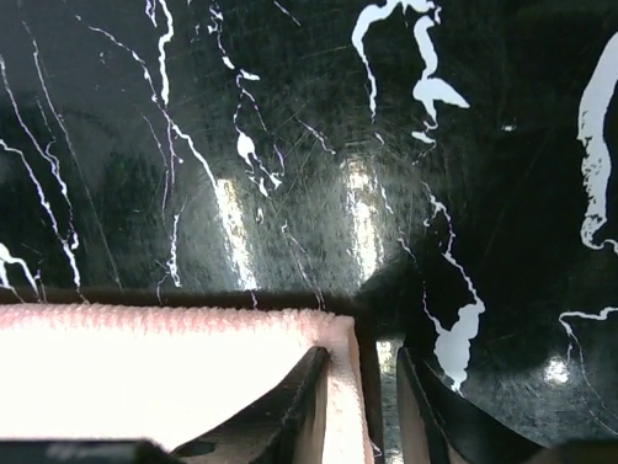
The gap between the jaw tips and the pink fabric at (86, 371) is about 11.3 cm.
